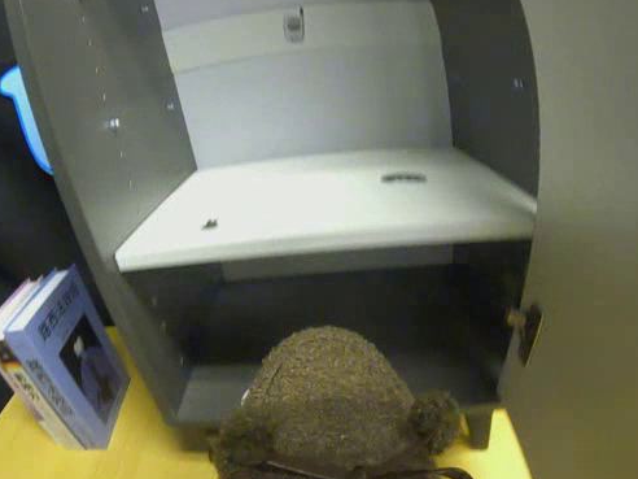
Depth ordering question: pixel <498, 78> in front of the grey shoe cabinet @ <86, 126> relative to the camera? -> no
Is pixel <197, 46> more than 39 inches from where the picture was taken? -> no
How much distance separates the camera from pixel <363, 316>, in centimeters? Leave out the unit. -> 52.3
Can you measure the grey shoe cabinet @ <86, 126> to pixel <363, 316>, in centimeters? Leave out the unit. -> 39.5
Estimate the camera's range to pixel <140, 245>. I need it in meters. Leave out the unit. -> 0.319
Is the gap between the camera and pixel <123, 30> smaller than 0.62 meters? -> yes
